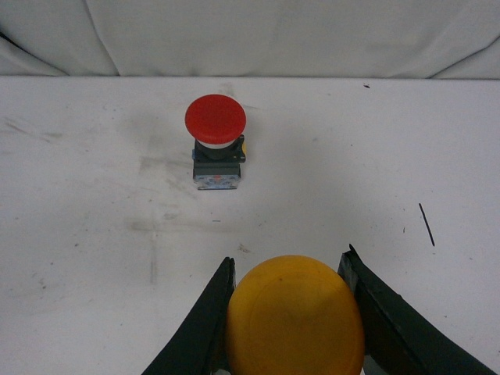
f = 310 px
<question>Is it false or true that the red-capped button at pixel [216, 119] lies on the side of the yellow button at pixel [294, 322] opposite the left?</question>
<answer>false</answer>
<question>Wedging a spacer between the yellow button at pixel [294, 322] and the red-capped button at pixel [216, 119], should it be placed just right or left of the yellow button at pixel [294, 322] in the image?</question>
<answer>left</answer>
